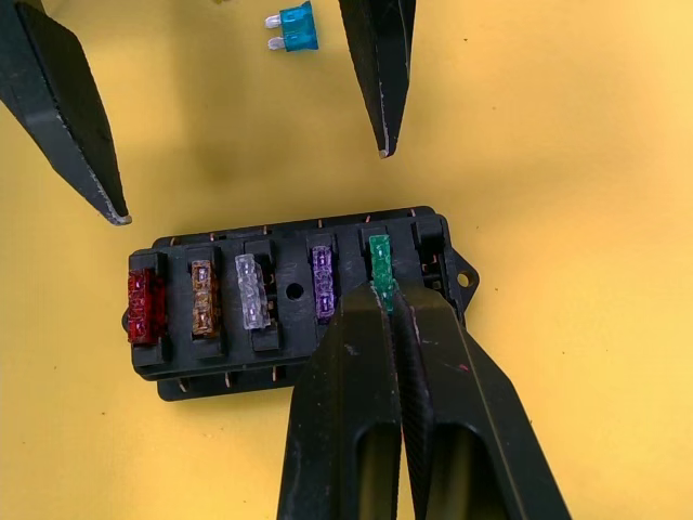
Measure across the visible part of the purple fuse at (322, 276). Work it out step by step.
True span: about 1.9 cm
Edges: (320, 246), (326, 318)
Span in pixels = sqrt((326 - 320)^2 + (318 - 246)^2) = 72 px
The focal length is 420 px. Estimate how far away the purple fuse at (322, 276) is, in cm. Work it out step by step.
Depth = focal length * true span / span in pixels = 420 * 1.9 / 72 = 11.1 cm
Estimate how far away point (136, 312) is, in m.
0.106
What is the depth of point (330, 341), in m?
0.072
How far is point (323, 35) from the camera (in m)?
0.158
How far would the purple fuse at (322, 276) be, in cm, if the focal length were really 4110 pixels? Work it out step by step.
Depth = focal length * true span / span in pixels = 4110 * 1.9 / 72 = 108.5 cm
